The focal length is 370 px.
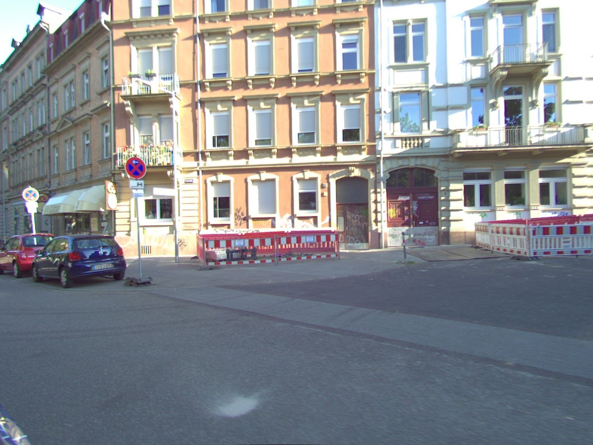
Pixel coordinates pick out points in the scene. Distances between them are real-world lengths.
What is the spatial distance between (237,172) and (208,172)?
146 centimetres

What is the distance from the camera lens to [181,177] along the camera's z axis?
60.9 ft

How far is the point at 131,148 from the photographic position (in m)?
18.4

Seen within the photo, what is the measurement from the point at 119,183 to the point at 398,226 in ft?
46.8

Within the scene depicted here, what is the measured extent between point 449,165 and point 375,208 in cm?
400

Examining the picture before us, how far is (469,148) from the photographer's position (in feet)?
57.6

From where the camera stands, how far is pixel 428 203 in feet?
59.6

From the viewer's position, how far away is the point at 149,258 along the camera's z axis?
18607 mm

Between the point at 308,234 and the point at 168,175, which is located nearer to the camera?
the point at 308,234

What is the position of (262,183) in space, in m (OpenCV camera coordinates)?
(-1.71, -1.90, 18.58)

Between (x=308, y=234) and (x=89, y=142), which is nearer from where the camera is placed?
(x=308, y=234)

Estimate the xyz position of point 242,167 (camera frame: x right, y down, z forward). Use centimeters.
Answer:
(-268, -268, 1834)

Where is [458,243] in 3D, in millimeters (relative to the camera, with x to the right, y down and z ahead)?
(7544, 941, 17573)

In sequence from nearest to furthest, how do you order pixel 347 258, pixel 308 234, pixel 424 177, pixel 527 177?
pixel 347 258, pixel 308 234, pixel 527 177, pixel 424 177

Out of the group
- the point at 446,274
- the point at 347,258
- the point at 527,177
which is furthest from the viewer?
the point at 527,177

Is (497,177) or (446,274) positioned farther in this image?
(497,177)

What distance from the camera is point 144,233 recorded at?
18.7m

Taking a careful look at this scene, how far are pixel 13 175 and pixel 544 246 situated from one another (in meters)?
38.6

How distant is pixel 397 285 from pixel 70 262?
847 centimetres

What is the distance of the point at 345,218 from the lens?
18.4 m

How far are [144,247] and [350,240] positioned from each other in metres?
10.4

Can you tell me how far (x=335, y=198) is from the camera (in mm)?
18422

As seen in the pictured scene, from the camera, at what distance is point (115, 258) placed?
34.7 feet
